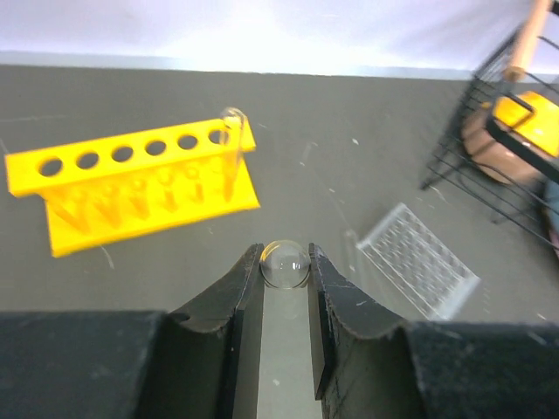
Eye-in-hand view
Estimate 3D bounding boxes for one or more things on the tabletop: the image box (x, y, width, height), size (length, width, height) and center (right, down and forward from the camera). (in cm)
1. yellow test tube rack: [5, 108, 254, 149]; [22.8, 12.0, 9.3]; [-14.5, -4.3, 37.7] cm

